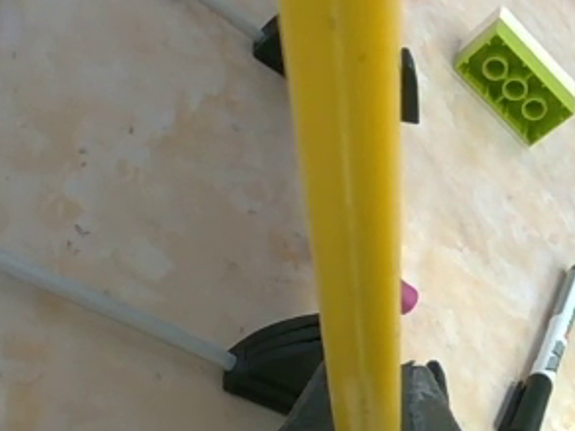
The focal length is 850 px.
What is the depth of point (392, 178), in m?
0.062
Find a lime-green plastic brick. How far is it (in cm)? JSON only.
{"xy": [509, 69], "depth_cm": 46.4}
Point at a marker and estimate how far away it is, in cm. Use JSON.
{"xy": [530, 394], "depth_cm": 33.6}
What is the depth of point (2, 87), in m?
0.240
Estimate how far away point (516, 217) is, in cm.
42.6
